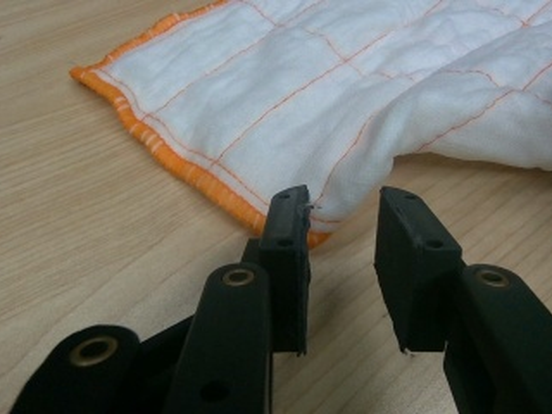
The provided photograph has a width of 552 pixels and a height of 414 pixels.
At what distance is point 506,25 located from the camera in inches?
7.31

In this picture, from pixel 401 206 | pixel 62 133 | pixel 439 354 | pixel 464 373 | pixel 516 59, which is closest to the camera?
pixel 464 373

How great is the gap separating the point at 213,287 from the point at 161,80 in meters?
0.13

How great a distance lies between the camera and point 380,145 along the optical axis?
117 mm

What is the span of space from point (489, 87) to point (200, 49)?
5.23 inches

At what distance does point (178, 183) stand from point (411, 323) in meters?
0.10

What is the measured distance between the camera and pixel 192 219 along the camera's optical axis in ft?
0.46

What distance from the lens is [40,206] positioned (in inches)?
5.78

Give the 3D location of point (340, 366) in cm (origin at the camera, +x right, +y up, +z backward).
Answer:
(2.0, -4.9, -11.3)

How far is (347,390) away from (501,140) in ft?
0.32

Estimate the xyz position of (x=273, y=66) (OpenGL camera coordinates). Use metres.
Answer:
(-0.001, 0.065, -0.174)

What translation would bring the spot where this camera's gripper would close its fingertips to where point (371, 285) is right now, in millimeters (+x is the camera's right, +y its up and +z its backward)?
(13, -19, -12)

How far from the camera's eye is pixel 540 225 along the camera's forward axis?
0.13 m

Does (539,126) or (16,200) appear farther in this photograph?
(16,200)

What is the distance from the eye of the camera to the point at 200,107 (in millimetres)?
167

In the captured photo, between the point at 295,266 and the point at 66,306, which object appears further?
the point at 66,306

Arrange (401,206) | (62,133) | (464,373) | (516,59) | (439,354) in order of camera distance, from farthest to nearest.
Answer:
1. (62,133)
2. (516,59)
3. (439,354)
4. (401,206)
5. (464,373)

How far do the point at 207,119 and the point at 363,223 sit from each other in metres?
0.08

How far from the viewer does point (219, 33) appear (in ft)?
0.64

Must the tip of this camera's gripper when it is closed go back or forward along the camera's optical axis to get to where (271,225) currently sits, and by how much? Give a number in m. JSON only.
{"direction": "back", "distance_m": 0.027}

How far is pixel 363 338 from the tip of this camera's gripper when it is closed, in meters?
0.04

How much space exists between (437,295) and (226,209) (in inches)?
3.26

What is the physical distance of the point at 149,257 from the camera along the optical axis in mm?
134

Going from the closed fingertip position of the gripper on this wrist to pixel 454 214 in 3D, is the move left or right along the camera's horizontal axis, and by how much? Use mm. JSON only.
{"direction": "right", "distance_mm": 48}

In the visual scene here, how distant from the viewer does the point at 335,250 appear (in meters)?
0.13

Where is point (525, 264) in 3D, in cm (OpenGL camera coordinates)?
(8.9, -2.1, -12.5)
